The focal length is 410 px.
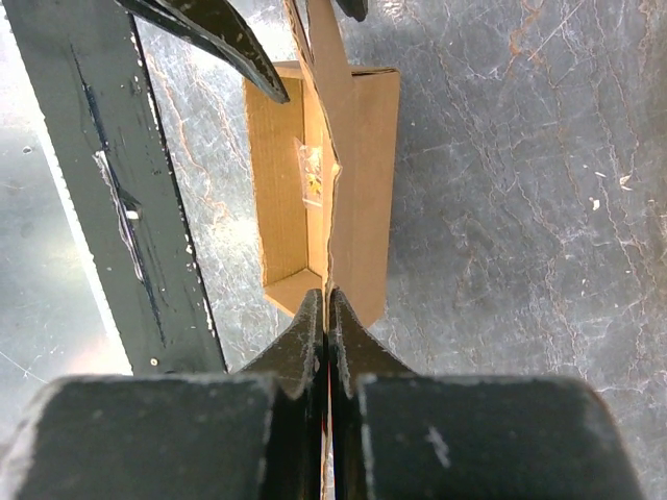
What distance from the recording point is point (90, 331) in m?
0.448

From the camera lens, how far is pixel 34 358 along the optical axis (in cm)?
47.7

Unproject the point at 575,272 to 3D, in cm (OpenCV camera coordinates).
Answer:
(20.2, 1.8, 33.4)

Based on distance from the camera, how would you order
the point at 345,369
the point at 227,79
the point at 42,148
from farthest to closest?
the point at 42,148 → the point at 227,79 → the point at 345,369

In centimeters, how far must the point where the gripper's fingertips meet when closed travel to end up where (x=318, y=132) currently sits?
17.7

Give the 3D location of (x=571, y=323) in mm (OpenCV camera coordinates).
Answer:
(206, 63, 347)

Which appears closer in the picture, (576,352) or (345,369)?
(345,369)

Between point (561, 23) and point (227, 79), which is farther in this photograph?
point (227, 79)

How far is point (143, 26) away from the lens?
13.42 inches

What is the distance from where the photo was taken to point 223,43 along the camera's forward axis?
0.142m

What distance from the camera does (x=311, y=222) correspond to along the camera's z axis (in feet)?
1.139

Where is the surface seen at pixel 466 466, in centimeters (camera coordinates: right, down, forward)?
(1.0, 1.6, 3.0)

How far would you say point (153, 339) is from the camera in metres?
0.434

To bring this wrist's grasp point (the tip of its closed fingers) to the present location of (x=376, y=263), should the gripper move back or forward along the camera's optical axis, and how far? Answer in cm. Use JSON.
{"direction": "forward", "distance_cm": 14.2}

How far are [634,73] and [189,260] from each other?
0.396m

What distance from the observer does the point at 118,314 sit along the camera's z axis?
432mm

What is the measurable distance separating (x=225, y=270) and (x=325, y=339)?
1.013 feet

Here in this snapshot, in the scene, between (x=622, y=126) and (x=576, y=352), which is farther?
(x=576, y=352)

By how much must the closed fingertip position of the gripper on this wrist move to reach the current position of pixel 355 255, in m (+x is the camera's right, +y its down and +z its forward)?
(0.018, -0.015, 0.109)

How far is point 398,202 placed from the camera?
0.345m

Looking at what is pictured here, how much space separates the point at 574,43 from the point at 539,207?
4.71 inches

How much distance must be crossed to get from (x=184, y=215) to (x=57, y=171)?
0.444ft

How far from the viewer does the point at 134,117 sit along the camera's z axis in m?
0.365

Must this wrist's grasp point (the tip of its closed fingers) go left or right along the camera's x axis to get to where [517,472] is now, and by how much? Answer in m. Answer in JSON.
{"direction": "right", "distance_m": 0.016}

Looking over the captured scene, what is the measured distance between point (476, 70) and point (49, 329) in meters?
0.510

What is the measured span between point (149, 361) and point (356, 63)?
1.209 feet

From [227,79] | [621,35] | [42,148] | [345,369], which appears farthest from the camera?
[42,148]
